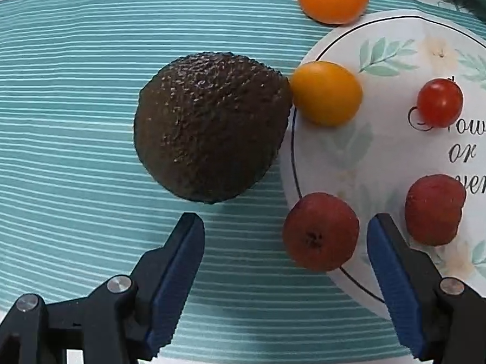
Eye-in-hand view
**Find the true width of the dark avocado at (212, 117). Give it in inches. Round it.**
~2 inches

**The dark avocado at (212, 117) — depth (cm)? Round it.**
~11 centimetres

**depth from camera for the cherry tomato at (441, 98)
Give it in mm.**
~166 millimetres

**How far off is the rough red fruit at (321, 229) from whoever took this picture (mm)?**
~129 millimetres

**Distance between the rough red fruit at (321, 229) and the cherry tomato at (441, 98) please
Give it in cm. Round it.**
~10 centimetres

